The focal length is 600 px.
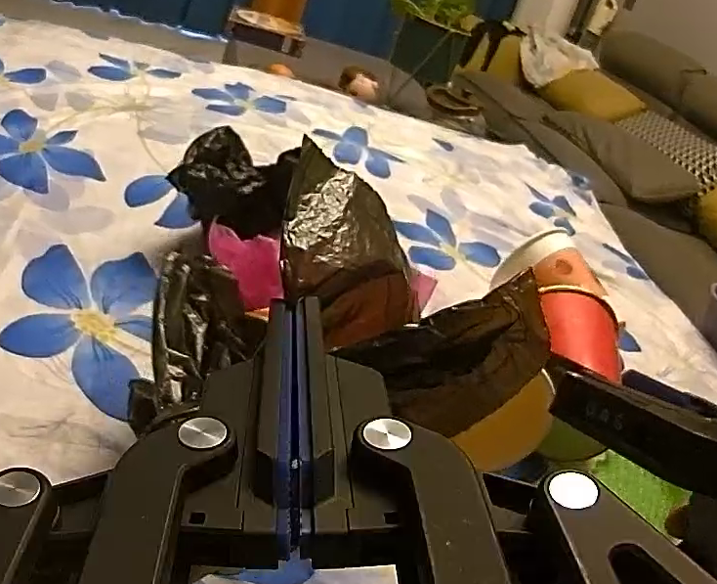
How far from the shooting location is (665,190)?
5.982 ft

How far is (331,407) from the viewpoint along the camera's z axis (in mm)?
97

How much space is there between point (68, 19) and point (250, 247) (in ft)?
9.495

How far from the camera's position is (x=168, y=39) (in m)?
2.690

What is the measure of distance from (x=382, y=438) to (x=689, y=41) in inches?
124.02

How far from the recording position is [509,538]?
0.253 ft

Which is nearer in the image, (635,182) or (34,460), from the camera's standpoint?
(34,460)

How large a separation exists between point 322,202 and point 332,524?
8.6 centimetres

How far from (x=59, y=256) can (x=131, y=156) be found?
0.452ft

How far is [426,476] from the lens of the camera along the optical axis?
7.9 centimetres

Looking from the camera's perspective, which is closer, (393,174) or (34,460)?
(34,460)

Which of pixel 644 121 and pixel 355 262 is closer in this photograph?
pixel 355 262

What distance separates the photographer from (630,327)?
471mm

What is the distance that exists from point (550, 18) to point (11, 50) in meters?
3.250

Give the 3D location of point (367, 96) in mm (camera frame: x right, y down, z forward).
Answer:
(27, -477, 1408)

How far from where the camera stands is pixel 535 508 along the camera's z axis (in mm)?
78

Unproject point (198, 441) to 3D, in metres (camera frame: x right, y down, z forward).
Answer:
(-0.022, 0.022, 0.082)

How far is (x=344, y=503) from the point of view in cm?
8.0

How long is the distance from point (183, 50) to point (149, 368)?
273.9 cm

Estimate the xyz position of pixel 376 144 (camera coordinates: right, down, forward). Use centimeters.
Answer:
(2.0, -15.1, 60.1)

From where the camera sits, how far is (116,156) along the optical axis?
1.281ft

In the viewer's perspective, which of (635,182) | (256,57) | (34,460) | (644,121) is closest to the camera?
(34,460)

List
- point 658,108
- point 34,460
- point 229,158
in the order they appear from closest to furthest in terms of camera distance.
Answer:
point 34,460 → point 229,158 → point 658,108
